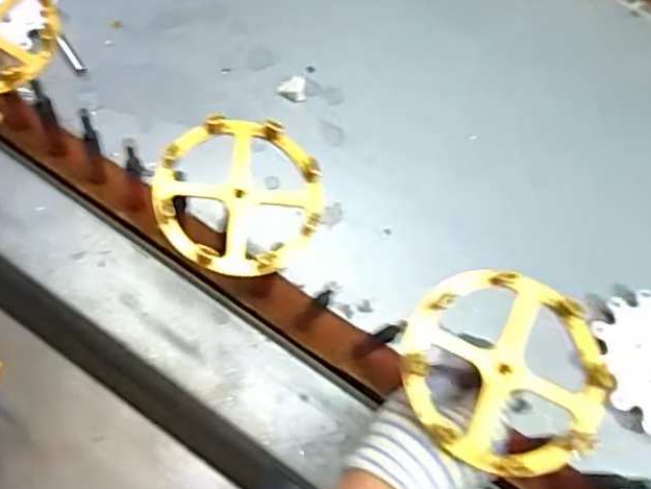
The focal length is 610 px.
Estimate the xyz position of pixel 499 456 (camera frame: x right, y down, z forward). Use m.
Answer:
(0.106, 0.132, 0.413)

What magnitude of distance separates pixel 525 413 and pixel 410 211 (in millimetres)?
279

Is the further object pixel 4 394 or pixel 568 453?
pixel 4 394

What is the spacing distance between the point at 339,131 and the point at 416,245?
157 millimetres

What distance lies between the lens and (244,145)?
0.476 meters

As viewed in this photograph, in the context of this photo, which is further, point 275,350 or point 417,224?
point 417,224

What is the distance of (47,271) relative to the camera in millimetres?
585

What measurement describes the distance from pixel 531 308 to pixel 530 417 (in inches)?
3.85

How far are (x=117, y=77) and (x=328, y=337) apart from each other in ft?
1.247

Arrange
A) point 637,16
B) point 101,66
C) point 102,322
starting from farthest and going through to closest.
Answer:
point 637,16, point 101,66, point 102,322

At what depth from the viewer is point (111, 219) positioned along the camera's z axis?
0.604m

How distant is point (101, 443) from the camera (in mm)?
701

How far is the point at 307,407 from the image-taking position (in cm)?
59.7

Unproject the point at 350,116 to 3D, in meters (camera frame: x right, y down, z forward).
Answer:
(0.027, -0.152, 0.730)

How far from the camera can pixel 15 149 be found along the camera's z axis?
23.69 inches

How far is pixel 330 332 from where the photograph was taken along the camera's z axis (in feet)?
1.958

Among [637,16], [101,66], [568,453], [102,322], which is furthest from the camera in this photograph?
[637,16]

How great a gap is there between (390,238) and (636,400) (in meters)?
0.283

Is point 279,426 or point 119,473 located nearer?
point 279,426

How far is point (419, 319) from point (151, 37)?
0.492 m

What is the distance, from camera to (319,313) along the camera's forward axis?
58.9 cm

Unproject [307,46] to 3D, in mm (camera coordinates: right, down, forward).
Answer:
(-23, -242, 740)

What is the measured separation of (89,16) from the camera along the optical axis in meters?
0.692
